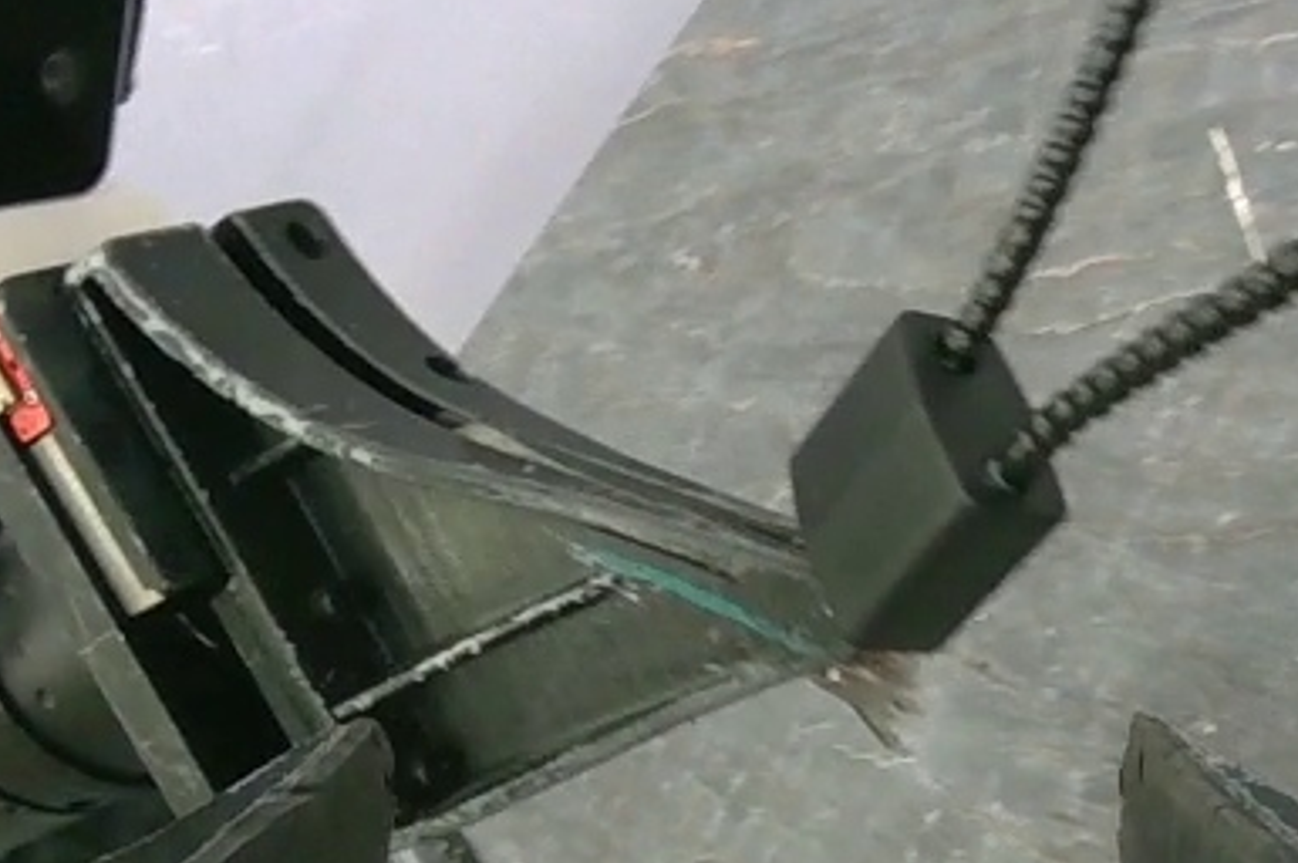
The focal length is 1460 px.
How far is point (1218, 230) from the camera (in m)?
0.415
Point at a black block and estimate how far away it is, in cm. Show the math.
Position in the image: (925, 537)
Endpoints: (824, 590), (1014, 381)
Apparent span = sqrt((1014 - 824)^2 + (590 - 381)^2) = 282 px
Physical span ≈ 3.6 cm
Depth = focal length * physical span / apparent span = 1460 * 3.6 / 282 = 18.6 cm
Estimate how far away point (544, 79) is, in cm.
74.2
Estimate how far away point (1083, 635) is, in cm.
38.7
